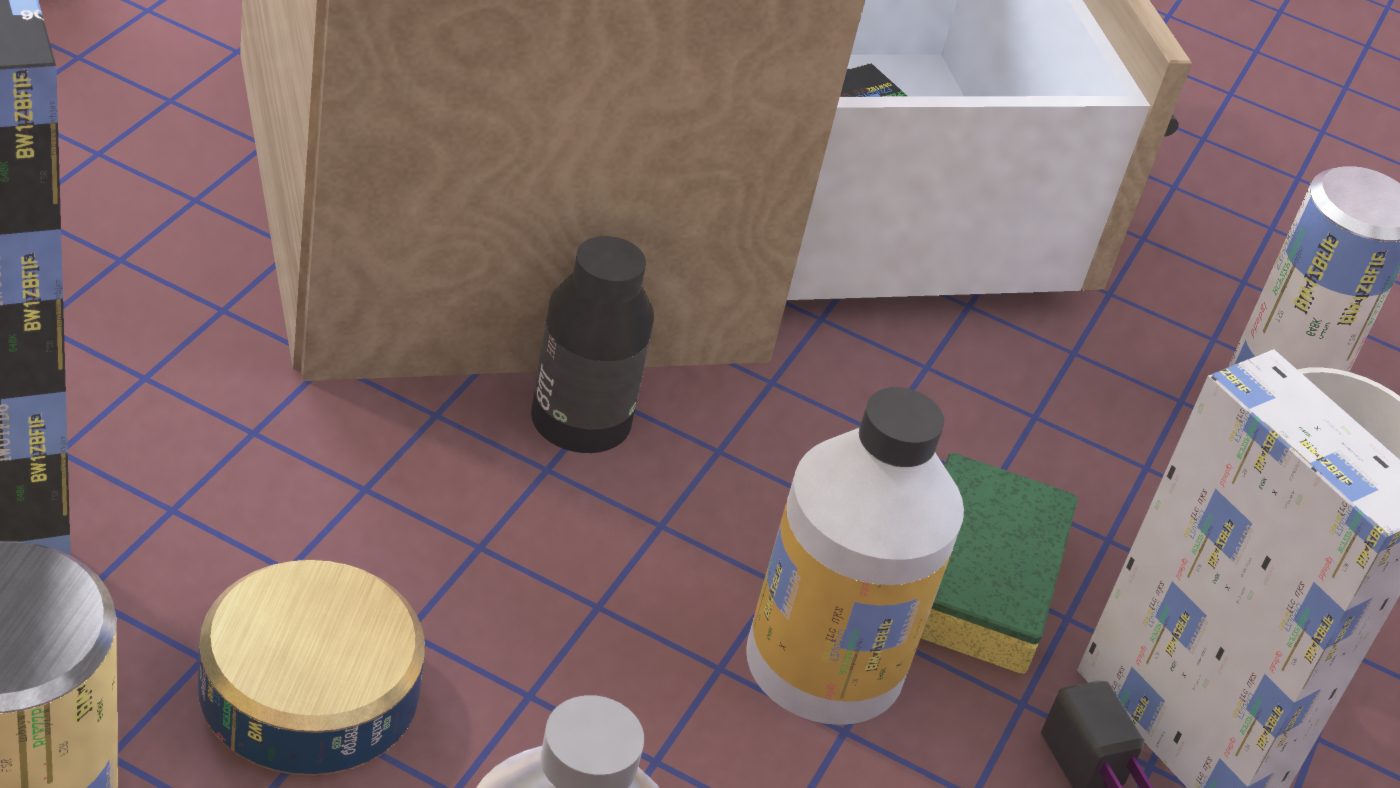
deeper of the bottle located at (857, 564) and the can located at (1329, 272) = can
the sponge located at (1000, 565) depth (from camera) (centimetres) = 94.1
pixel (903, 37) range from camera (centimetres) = 122.8
